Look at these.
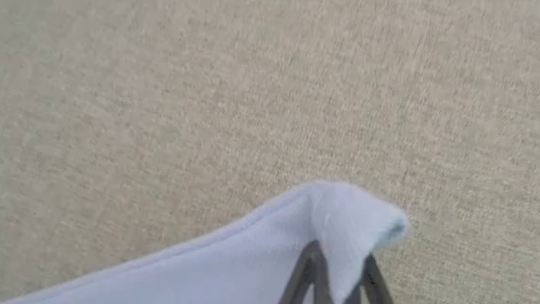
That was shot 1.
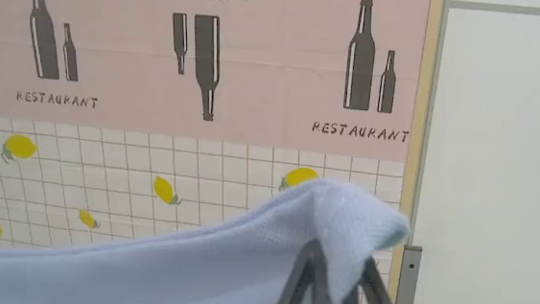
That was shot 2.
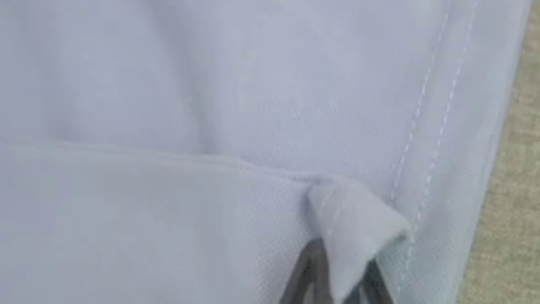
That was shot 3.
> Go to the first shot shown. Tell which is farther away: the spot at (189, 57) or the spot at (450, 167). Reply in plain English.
The spot at (189, 57) is deeper.
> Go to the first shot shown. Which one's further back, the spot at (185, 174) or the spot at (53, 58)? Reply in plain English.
The spot at (53, 58) is the more distant one.
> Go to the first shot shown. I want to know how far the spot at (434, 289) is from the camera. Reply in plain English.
0.145 meters, roughly.
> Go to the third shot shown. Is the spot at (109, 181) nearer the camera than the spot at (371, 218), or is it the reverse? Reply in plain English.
Closer: the spot at (371, 218)
